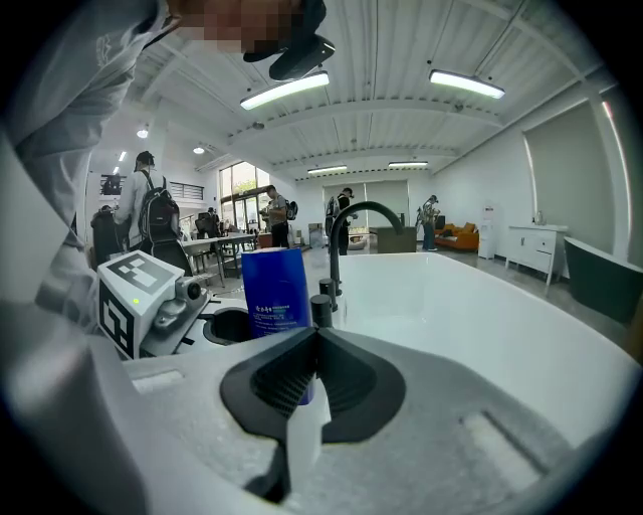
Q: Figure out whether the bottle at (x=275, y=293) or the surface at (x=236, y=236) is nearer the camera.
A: The bottle at (x=275, y=293), by the look of it.
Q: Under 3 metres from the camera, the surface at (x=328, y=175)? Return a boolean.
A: False
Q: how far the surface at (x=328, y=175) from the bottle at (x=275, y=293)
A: I get 540.2 centimetres.
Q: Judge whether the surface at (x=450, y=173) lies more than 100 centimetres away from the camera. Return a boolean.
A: True
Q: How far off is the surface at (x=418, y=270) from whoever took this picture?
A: Depth: 99.8 centimetres.
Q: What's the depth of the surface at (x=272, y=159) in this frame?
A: The camera is 376.5 centimetres from the surface at (x=272, y=159).
